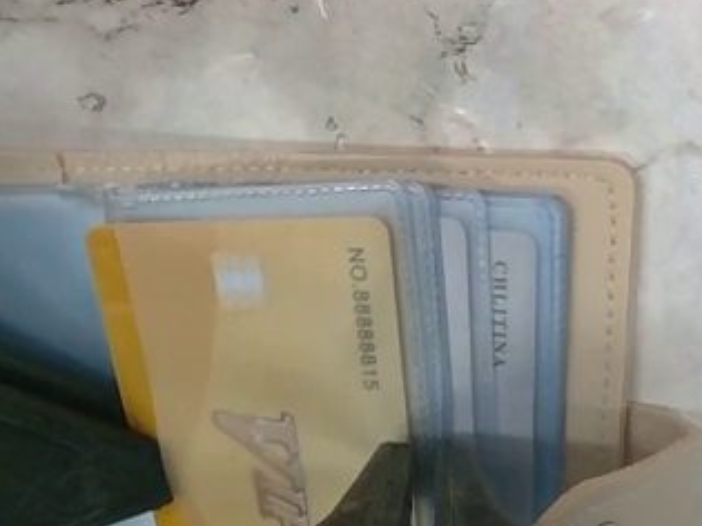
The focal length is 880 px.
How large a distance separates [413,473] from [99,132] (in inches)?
3.45

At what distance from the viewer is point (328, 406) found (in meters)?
0.15

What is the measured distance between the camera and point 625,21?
0.427ft

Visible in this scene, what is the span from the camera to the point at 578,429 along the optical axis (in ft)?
0.47

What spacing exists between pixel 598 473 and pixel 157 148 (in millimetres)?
100

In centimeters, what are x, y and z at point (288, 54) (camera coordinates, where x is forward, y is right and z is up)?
(15.5, -1.0, 3.5)

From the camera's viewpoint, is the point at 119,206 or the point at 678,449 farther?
the point at 119,206

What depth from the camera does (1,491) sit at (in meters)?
0.16

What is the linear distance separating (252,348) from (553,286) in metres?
0.05

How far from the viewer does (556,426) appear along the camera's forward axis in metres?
0.14

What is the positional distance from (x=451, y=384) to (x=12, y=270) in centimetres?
9.2

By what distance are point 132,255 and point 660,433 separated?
9.8cm

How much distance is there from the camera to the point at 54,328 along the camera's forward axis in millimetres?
180

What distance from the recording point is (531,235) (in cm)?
13.9

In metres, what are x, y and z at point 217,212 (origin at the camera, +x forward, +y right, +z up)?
(0.157, -0.023, 0.008)

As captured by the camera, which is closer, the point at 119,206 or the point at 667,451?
the point at 667,451

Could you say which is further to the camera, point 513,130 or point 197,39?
point 197,39

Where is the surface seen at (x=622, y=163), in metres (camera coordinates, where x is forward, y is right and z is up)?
(0.134, 0.042, 0.015)

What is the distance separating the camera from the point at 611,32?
5.17 inches

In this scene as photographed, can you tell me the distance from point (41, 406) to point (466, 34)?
0.10 m

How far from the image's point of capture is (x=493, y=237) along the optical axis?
142 millimetres
